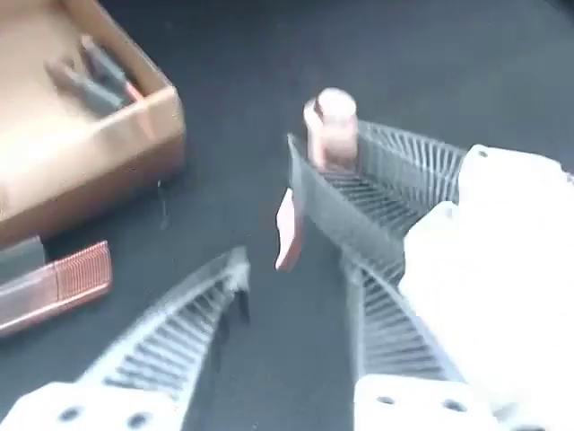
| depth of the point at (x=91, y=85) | 25.0 centimeters. |
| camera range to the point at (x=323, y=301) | 26.2 centimeters. |
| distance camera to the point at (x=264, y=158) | 29.8 centimeters. |
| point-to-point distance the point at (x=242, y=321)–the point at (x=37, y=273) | 11.4 centimeters. |
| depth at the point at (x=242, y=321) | 24.3 centimeters. |
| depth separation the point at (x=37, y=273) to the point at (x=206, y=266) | 3.6 centimeters. |
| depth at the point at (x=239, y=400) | 22.3 centimeters. |
